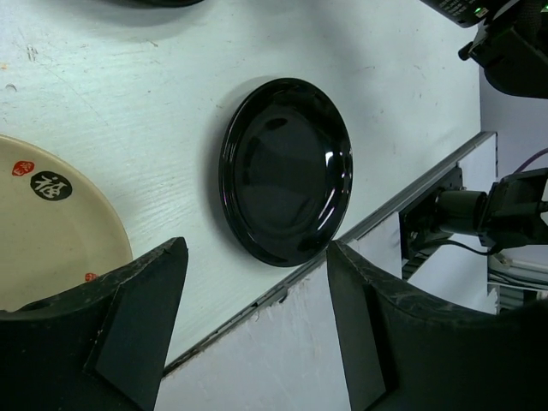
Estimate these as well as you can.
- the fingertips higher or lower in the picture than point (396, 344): Higher.
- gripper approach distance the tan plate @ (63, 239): 1.5 cm.
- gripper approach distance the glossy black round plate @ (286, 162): 12.3 cm.
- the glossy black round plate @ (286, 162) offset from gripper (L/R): 2.0 cm right.
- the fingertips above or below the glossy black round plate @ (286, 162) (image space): Below.
